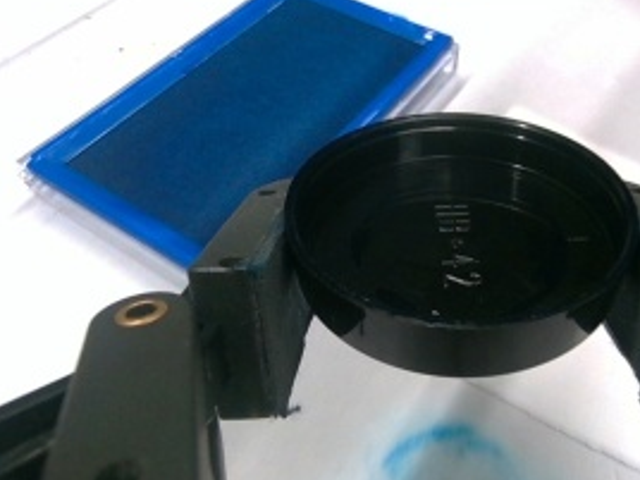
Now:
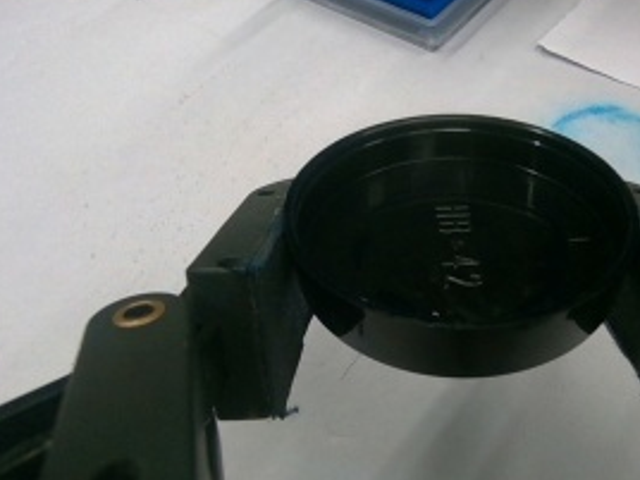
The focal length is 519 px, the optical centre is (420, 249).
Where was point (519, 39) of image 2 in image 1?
hidden
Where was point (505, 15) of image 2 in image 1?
hidden
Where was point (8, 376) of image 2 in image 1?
out of view
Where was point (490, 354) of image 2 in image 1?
on the gripper
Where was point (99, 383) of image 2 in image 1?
on the gripper
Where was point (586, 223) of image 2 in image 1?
on the gripper
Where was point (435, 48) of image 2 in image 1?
hidden
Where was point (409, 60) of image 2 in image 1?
hidden
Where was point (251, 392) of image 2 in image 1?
on the gripper
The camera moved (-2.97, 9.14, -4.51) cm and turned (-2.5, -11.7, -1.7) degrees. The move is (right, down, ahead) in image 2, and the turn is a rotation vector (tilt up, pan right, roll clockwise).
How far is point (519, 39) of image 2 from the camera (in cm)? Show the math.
Same point in image 1: hidden, so can't triangulate
Depth ~ 20.5 cm
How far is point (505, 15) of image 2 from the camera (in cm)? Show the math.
Same point in image 1: hidden, so can't triangulate
Depth ~ 21.4 cm
